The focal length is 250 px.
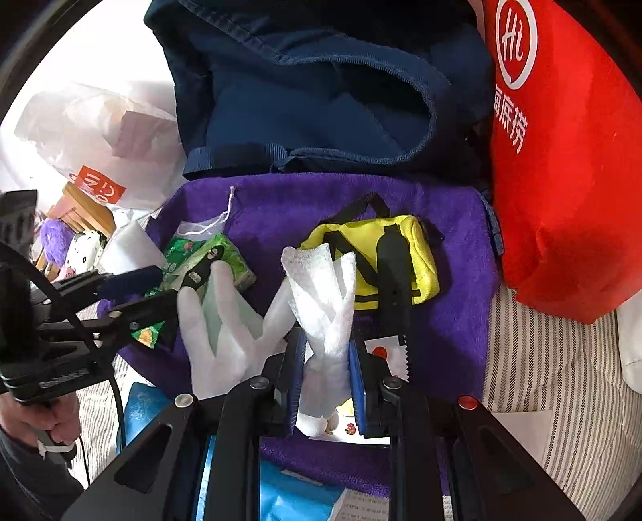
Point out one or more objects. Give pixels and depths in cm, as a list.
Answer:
- yellow pouch [425, 267]: 14.1 cm
- white crumpled cloth [321, 289]: 12.0 cm

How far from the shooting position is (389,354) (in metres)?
0.135

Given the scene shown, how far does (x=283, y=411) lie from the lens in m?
0.069

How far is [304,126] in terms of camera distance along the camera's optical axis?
0.735 feet

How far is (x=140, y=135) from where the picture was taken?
0.770 ft

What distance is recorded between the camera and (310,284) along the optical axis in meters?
0.123

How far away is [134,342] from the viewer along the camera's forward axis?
0.584 feet

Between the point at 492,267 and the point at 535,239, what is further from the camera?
the point at 492,267

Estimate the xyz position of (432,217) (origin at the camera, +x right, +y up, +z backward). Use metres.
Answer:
(0.081, 0.043, -0.173)

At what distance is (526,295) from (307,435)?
16.5 centimetres

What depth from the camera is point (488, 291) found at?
0.122 meters

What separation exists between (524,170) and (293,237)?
186 millimetres

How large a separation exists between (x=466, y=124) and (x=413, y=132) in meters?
0.051

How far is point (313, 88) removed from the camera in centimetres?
20.6

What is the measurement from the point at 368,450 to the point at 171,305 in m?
0.150

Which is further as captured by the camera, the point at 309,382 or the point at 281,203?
the point at 281,203

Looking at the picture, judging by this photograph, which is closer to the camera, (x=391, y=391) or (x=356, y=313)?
(x=391, y=391)

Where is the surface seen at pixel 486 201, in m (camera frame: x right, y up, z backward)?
(0.120, 0.054, -0.152)
